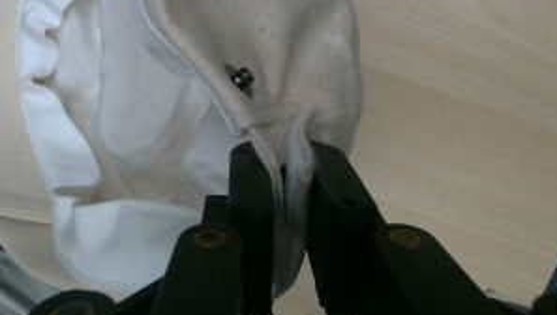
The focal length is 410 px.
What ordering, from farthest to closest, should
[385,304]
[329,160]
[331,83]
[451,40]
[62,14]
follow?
[451,40] > [62,14] > [331,83] > [329,160] > [385,304]

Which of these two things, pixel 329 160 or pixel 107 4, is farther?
pixel 107 4

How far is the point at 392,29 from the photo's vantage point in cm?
26.3

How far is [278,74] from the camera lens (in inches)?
4.28

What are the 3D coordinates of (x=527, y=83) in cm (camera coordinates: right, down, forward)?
(15.9, -4.8, 27.2)

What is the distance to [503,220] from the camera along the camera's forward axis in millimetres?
290

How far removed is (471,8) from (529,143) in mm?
97

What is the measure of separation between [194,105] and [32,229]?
128 millimetres

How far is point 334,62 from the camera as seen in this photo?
0.392 ft

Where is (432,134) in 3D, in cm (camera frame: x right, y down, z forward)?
(10.1, -1.6, 27.7)

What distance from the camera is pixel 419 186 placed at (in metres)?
0.283

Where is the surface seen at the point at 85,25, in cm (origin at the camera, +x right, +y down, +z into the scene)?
(-11.4, -7.8, 23.0)

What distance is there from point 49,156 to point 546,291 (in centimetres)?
34.2

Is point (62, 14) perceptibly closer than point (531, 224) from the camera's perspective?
Yes

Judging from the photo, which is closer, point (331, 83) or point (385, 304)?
point (385, 304)

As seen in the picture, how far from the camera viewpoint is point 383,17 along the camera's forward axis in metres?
0.261

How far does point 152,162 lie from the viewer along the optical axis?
0.789ft

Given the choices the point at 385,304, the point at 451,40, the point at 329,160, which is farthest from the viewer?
the point at 451,40

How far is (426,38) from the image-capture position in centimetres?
26.5

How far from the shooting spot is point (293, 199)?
0.093 meters

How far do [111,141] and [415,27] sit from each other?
20.1 cm

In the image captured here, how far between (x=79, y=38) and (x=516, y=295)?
33.7 centimetres

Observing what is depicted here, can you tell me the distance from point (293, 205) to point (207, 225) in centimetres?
2.5
